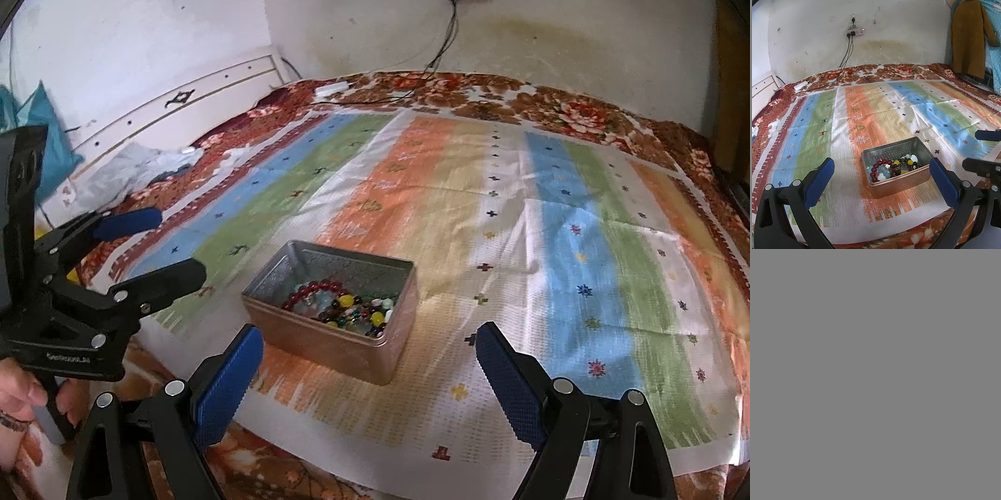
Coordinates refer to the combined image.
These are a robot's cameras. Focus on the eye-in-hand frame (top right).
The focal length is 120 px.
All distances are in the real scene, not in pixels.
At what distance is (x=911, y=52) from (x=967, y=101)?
82.0 centimetres

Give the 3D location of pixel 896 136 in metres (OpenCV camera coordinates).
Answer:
(0.066, 0.040, 0.385)

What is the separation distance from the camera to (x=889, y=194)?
216 mm

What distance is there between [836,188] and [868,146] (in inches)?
6.40

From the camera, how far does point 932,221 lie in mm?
153

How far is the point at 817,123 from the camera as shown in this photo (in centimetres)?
46.2

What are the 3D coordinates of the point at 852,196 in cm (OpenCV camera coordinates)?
(-5.5, 15.7, 22.1)

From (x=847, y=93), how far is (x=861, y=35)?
2.261ft

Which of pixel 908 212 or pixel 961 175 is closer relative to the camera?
pixel 908 212

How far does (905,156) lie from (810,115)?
48.6 cm

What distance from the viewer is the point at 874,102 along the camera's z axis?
59.7 cm

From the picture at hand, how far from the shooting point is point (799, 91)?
844 mm

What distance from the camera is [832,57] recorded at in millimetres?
961

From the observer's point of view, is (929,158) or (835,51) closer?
(929,158)

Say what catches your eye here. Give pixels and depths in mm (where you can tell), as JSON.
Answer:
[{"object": "red bead bracelet", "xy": [877, 168]}, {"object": "metal tin", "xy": [899, 182], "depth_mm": 198}, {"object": "striped cloth", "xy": [812, 122], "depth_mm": 469}, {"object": "bed", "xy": [899, 71], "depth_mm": 1027}, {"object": "power strip", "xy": [856, 32], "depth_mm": 844}]

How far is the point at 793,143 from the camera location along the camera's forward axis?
0.363 metres

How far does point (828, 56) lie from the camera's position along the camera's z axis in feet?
3.117
